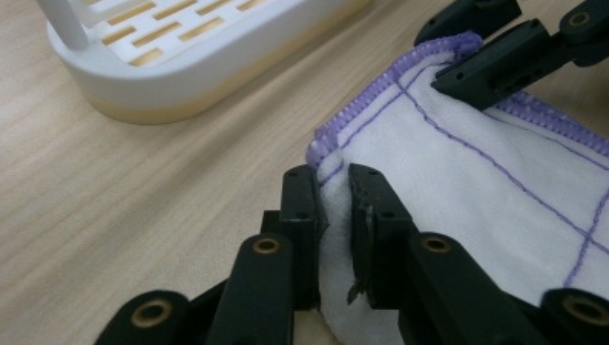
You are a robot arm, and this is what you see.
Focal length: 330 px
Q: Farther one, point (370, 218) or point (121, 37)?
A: Point (121, 37)
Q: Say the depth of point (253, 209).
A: Approximately 11.6 cm
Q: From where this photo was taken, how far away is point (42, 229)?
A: Approximately 10.5 cm
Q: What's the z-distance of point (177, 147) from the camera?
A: Approximately 12.5 cm
